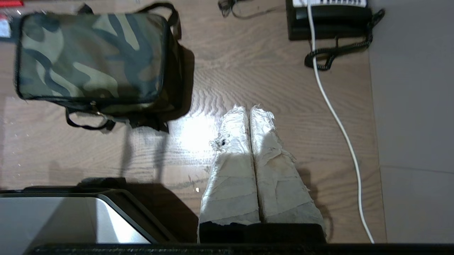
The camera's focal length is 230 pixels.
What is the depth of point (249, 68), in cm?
64.4
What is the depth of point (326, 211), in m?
0.597
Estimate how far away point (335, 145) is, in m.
0.612
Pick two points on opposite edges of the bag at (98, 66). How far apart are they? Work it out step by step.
Real size ~ 28.7 cm
Endpoints: (94, 14), (103, 128)
Apparent size = sqrt((103 - 94)**2 + (128 - 14)**2) = 114 px
